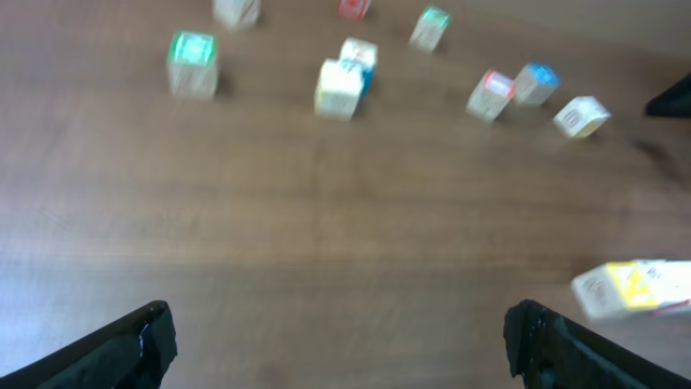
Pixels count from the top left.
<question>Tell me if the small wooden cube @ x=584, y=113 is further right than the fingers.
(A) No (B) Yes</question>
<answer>B</answer>
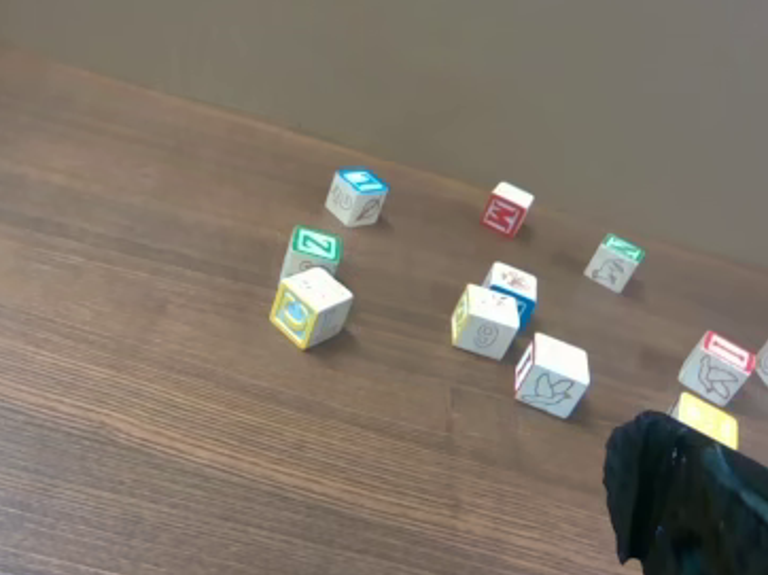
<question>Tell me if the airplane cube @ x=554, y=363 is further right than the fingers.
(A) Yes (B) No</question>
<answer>A</answer>
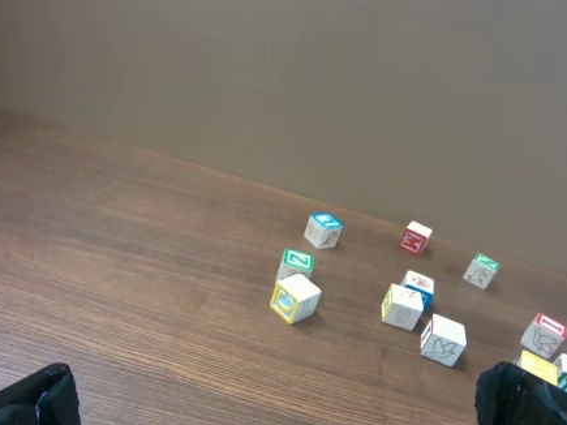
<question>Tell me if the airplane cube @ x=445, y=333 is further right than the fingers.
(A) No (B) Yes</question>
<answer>B</answer>
